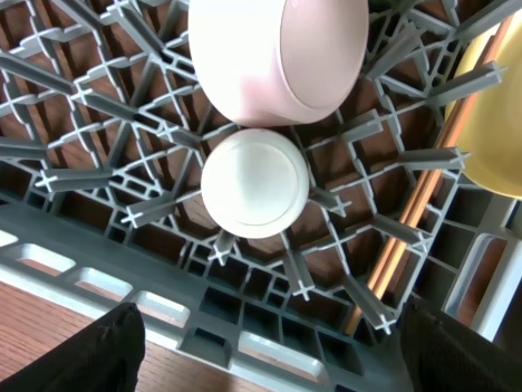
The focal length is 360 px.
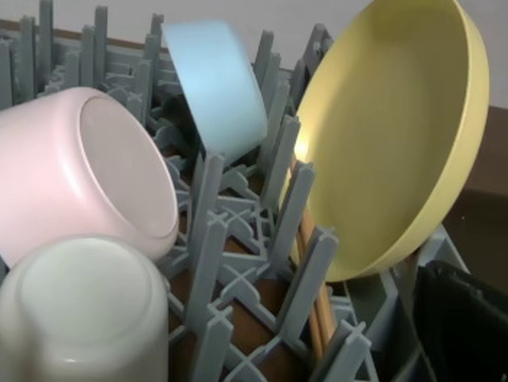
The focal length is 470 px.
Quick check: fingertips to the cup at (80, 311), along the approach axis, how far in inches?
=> Approx. 1.6in.
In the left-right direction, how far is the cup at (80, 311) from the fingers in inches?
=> Left by 1.4in.
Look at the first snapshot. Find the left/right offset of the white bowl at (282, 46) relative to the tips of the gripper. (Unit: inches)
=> Right by 0.3in.
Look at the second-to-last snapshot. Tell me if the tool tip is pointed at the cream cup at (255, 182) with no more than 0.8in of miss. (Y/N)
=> Y.
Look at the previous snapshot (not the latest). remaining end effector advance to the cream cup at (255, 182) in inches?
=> Approx. 4.1in.
